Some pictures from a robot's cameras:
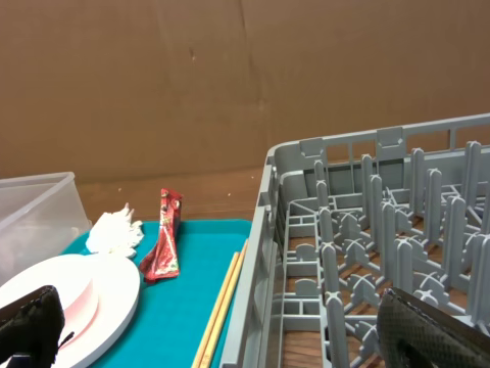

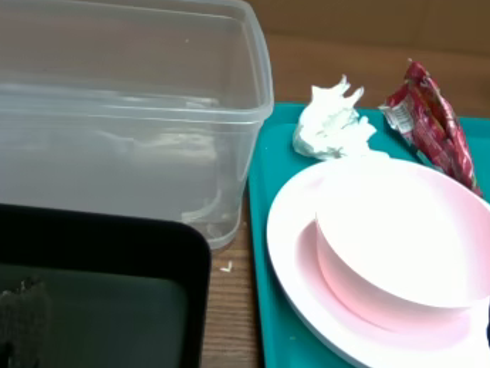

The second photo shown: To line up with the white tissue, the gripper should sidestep right.
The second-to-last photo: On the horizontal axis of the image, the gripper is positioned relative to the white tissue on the right.
